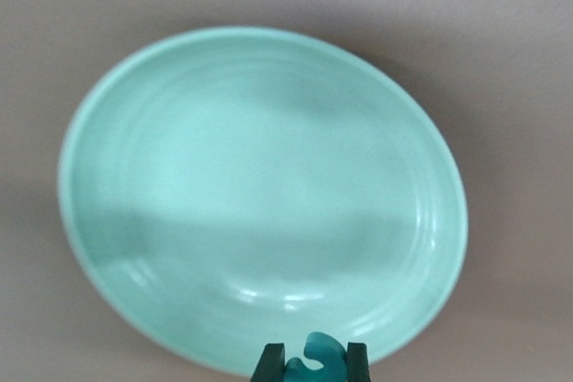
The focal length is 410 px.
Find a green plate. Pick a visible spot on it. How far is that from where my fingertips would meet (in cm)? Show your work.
Where the fingertips would meet: pixel (314, 367), depth ≈ 16.4 cm
Green plate: pixel (189, 166), depth ≈ 20.6 cm
Forward = object depth − fingertip depth = 20.6 − 16.4 = 4.2 cm
Right of the fingertips ≈ -6.6 cm
Down from the fingertips ≈ -8.6 cm
Distance = √(forward² + right² + down²) = √(4.2² + (-6.6)² + (-8.6)²) = 11.6 cm
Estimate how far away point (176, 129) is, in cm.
19.6
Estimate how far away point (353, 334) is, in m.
0.244
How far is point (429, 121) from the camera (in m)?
0.176
